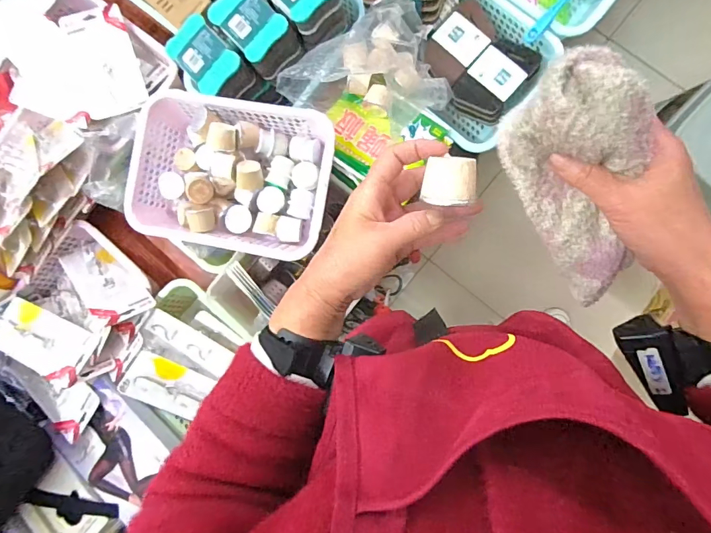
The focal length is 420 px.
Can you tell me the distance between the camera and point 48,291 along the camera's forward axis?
0.83 meters

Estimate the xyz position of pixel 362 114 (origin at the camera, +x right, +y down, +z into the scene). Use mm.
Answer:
(12, -248, 690)

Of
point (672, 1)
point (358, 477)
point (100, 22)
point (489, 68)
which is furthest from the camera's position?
point (672, 1)

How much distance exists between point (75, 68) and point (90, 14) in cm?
10.6

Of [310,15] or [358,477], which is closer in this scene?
[358,477]

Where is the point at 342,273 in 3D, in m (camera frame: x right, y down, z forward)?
(-0.009, 0.005, 0.316)

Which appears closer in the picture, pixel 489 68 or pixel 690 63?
pixel 489 68

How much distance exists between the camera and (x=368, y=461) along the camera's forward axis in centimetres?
20.3

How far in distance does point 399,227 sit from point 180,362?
1.959 feet

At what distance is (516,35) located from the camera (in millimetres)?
699

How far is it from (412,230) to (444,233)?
1.89 inches

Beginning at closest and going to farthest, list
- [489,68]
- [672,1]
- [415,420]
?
1. [415,420]
2. [489,68]
3. [672,1]

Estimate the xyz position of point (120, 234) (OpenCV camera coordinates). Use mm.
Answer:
(-470, -64, 860)

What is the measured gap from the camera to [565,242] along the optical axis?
12.43 inches

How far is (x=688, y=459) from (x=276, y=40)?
68.2 centimetres

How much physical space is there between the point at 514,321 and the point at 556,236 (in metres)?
0.34

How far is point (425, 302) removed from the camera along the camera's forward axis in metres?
1.25

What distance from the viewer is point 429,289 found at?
4.083 ft

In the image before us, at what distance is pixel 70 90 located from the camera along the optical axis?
784 millimetres

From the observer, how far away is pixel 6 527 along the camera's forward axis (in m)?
0.78

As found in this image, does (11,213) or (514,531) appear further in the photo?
(11,213)

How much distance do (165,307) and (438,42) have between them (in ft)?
2.17

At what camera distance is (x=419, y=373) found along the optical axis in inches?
9.85
